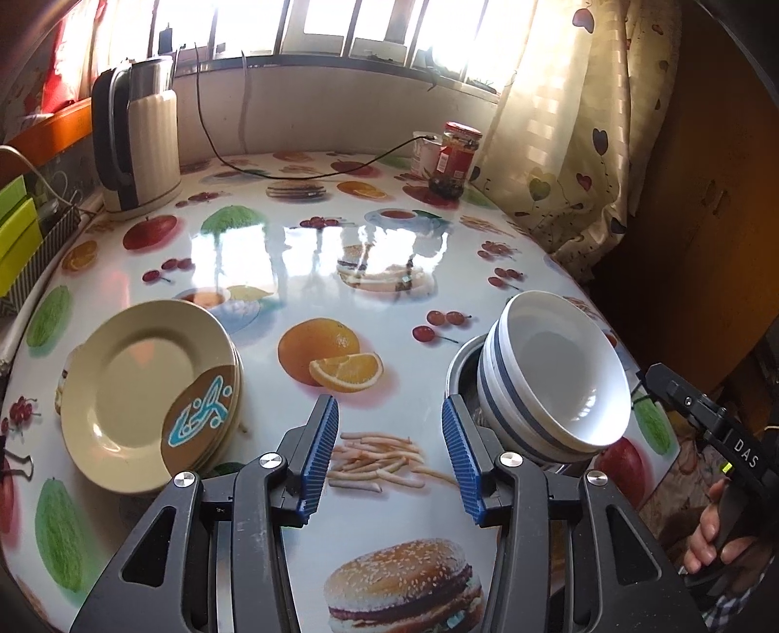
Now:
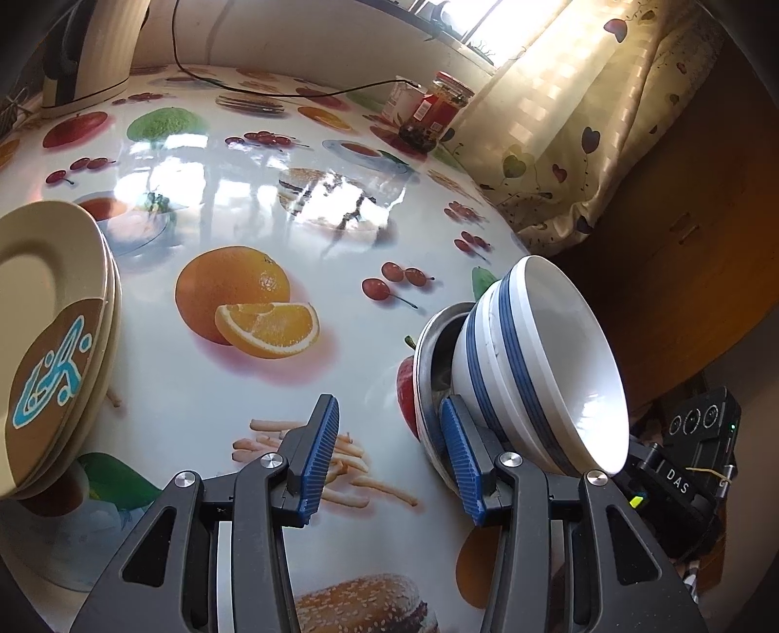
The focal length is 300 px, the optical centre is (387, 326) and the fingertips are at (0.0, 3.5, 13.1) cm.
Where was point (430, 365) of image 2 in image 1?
[458, 385]
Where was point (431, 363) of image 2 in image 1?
[458, 383]
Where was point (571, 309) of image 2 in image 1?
[577, 326]
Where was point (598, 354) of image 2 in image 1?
[604, 358]
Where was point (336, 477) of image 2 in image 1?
[400, 467]
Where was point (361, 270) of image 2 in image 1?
[411, 321]
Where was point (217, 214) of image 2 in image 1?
[294, 295]
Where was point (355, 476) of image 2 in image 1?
[414, 466]
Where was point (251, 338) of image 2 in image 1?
[336, 380]
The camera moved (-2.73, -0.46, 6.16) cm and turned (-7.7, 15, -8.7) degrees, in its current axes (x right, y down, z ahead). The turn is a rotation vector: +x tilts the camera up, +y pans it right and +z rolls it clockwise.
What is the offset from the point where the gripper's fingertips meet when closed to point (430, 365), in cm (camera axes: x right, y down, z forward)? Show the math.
Same point in image 1: (458, 385)
Lens distortion: small
Corrected for the turn = (458, 385) rotated by (7.7, -15, 8.7) degrees = (372, 347)
Disparity in x = 372 - 430 = -58 px
Pixels from centre = 372 - 387 = -15 px
Depth = (focal length * move right - pixels from centre * move ahead) / disparity = (300 * (-2.73) - (-15) * 6.16) / (-58) = (-819 - (-92.4)) / (-58) = -726.6 / (-58) = 12.5 cm
Right of the camera = (x - centre x) * depth / focal length = (430 - 387) * 12.5 / 300 = 1.8 cm
Down from the camera = (y - centre y) * depth / focal length = (365 - 326) * 12.5 / 300 = 1.6 cm
Offset = (right, down, depth) - fingertips = (1.8, 1.6, 12.5) - (0.0, 3.5, 13.1) = (1.8, -1.9, -0.6) cm
Between the fingers? no
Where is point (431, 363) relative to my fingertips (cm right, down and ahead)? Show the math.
Same point in image 1: (458, 383)
Lens distortion: small
Corrected for the turn = (458, 383) rotated by (7.7, -15, 8.7) degrees = (372, 345)
Disparity in x = 372 - 431 = -59 px
Pixels from centre = 372 - 387 = -15 px
Depth = (focal length * move right - pixels from centre * move ahead) / disparity = (300 * (-2.73) - (-15) * 6.16) / (-59) = (-819 - (-92.4)) / (-59) = -726.6 / (-59) = 12.3 cm
Right of the camera = (x - centre x) * depth / focal length = (431 - 387) * 12.3 / 300 = 1.8 cm
Down from the camera = (y - centre y) * depth / focal length = (363 - 326) * 12.3 / 300 = 1.5 cm
Offset = (right, down, depth) - fingertips = (1.8, 1.5, 12.3) - (0.0, 3.5, 13.1) = (1.8, -2.0, -0.8) cm
Between the fingers? no
